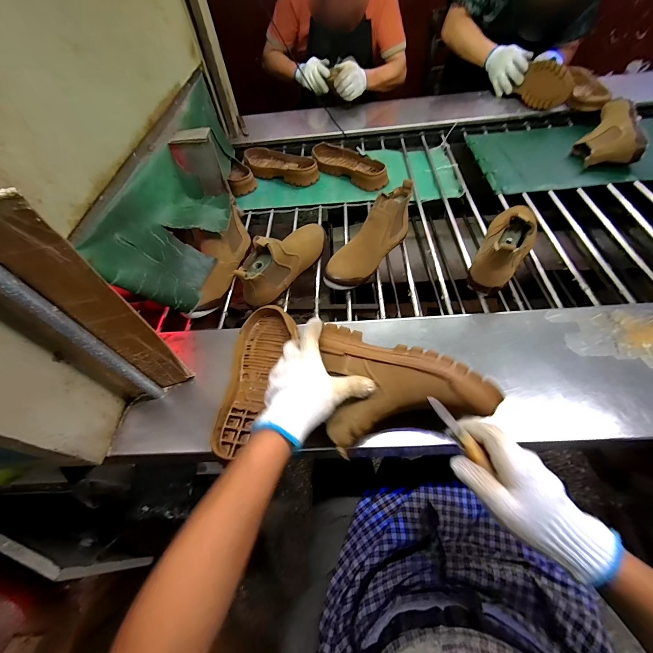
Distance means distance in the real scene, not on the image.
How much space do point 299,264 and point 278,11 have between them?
3.888 feet

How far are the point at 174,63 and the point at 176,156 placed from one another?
260 millimetres

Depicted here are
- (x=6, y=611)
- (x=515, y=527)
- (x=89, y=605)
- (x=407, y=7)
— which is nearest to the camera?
(x=515, y=527)

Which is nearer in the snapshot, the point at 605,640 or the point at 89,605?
the point at 605,640

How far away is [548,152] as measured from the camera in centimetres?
92.7

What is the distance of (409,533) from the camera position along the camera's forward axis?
48.7 centimetres

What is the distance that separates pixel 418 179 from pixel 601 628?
100.0 cm

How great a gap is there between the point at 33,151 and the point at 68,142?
7.0cm

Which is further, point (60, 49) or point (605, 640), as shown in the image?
point (60, 49)

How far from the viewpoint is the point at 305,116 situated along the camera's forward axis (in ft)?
4.604

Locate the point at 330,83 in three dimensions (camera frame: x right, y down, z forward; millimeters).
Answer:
(16, -919, 1147)

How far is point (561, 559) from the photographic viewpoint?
291mm

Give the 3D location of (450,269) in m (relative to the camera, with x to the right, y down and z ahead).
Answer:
(0.456, -0.211, 1.114)

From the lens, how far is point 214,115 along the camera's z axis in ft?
3.245

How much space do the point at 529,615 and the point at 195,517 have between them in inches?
18.27

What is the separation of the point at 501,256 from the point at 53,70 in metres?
0.762

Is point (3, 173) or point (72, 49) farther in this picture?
point (72, 49)

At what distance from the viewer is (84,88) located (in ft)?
1.610

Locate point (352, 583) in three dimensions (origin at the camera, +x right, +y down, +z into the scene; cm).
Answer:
(3.8, 37.5, 44.2)

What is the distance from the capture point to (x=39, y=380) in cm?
38.2

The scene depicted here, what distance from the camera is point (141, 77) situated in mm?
627

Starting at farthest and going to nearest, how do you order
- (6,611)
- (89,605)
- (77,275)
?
(89,605)
(6,611)
(77,275)

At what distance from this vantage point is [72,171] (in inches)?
17.62
